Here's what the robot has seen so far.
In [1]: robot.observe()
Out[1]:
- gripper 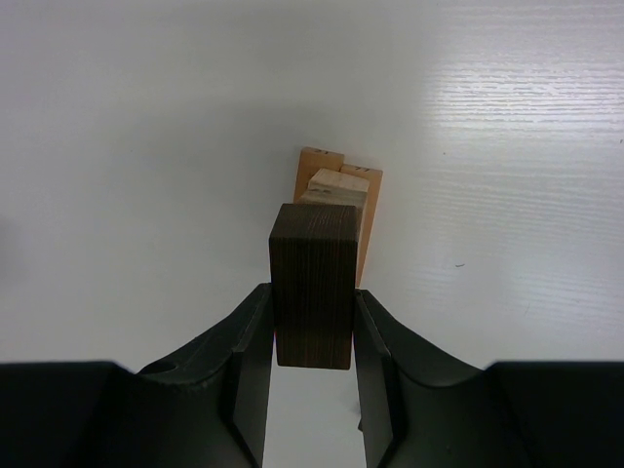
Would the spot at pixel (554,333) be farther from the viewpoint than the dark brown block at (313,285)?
yes
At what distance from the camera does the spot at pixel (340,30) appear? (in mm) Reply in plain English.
The camera is 208 mm from the spot at pixel (340,30).
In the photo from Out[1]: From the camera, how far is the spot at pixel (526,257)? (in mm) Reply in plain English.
About 233 mm.
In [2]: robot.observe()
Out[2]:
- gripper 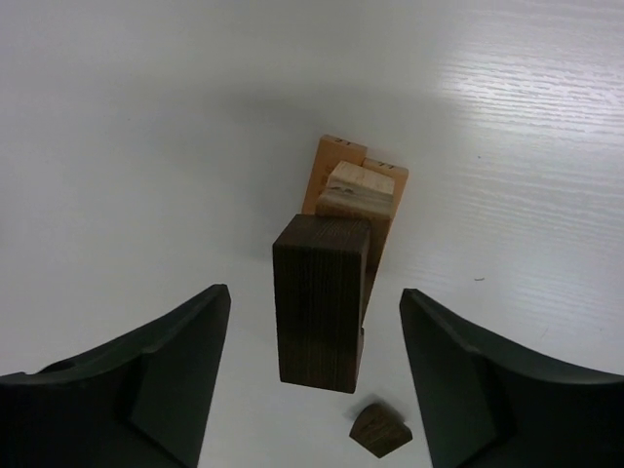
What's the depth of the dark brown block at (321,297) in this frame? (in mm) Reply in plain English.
Its depth is about 128 mm.
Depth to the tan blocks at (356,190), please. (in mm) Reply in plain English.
The camera is 164 mm from the tan blocks at (356,190).
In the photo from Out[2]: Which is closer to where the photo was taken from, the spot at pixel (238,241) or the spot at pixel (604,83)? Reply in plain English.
Should be the spot at pixel (604,83).
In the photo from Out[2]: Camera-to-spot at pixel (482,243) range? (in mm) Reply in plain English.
Somewhere near 215 mm.
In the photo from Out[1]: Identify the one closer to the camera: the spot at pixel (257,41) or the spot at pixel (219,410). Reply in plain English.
The spot at pixel (219,410) is the nearer one.
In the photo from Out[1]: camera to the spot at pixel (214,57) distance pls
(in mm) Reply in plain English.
I'd say 227 mm.
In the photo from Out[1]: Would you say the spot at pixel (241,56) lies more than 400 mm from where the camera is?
no
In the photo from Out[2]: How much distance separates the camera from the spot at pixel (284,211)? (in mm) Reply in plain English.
Roughly 235 mm from the viewpoint.
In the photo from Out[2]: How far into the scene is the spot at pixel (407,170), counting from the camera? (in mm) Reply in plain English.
About 206 mm from the camera.
